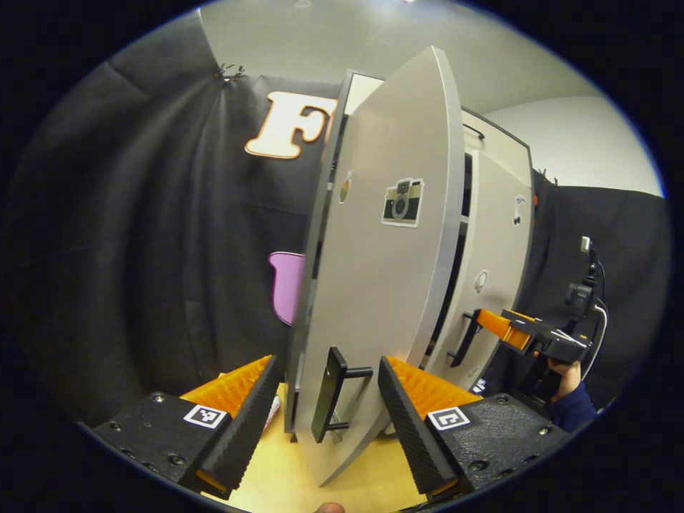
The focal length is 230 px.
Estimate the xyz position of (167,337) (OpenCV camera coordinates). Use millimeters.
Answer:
(-566, 294, 534)

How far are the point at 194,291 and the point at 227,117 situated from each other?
686 mm

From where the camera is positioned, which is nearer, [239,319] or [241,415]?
[241,415]

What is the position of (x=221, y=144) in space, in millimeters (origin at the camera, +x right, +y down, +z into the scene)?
(-394, -429, 596)

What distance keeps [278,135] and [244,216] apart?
1.063 ft

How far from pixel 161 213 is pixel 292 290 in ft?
1.677

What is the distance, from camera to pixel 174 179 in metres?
0.527

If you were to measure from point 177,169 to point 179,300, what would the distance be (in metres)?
0.479

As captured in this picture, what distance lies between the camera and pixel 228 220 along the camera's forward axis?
653 mm

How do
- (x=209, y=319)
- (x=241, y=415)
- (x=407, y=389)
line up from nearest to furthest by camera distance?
(x=241, y=415) < (x=407, y=389) < (x=209, y=319)

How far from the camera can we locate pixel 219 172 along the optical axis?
2.024 feet

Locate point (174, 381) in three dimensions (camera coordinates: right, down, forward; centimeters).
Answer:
(-60.0, 50.9, 53.5)

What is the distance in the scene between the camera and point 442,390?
0.088 meters

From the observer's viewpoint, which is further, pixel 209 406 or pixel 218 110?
pixel 218 110

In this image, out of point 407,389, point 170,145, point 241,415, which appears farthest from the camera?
point 170,145

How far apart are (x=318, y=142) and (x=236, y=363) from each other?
0.957m

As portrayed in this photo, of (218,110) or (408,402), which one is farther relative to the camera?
(218,110)

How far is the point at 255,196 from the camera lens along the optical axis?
65.4 cm

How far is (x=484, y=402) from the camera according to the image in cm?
6.3

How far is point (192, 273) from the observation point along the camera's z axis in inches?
24.51

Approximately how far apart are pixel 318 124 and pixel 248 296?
695mm

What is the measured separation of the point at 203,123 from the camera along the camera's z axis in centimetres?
55.3

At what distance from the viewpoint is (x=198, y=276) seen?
631mm
